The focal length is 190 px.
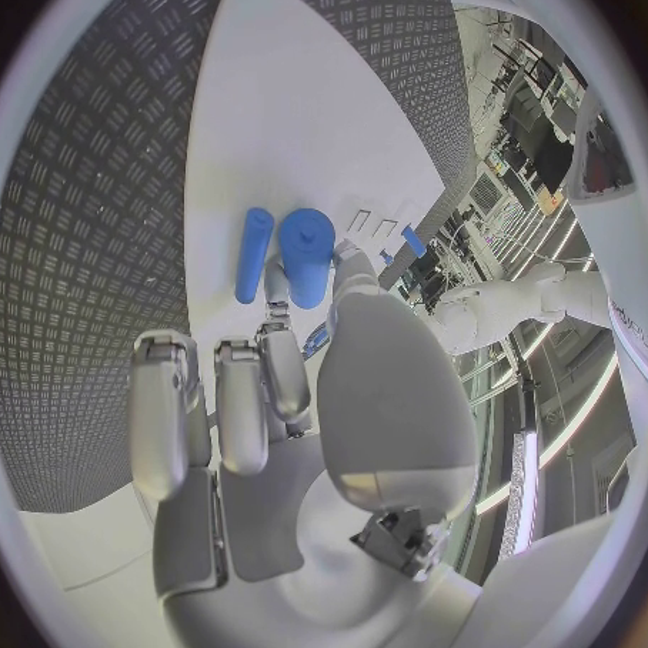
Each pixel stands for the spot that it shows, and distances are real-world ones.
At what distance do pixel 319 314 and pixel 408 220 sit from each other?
0.189m

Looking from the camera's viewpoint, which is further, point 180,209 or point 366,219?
point 366,219

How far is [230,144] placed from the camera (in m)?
0.059

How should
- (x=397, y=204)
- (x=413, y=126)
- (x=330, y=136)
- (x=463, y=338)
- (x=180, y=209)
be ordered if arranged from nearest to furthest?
(x=180, y=209)
(x=330, y=136)
(x=413, y=126)
(x=397, y=204)
(x=463, y=338)

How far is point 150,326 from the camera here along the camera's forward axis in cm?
9.1

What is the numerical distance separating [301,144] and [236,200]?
0.039 m

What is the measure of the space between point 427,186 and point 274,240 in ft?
0.777

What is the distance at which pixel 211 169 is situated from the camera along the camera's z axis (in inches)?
2.39

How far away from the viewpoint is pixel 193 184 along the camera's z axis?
6.0 cm

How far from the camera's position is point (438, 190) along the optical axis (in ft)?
0.893

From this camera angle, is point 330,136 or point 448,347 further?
point 448,347

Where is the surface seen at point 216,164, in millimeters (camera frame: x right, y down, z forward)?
(-44, -52, 61)

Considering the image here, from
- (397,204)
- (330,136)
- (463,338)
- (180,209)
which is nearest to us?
(180,209)

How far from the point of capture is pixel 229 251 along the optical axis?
3.92 inches

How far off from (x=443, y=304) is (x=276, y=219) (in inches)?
15.38

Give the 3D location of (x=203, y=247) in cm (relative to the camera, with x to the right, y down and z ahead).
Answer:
(-6.2, -3.2, 8.5)

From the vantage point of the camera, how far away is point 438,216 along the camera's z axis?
0.425 metres

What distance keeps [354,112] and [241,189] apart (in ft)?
0.230

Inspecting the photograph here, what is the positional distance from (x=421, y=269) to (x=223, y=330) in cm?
201.5

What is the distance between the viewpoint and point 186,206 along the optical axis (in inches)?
2.54

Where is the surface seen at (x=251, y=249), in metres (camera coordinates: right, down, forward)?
(-0.035, -0.030, 0.088)

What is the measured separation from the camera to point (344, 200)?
0.440 ft

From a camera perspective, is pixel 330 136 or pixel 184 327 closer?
pixel 330 136
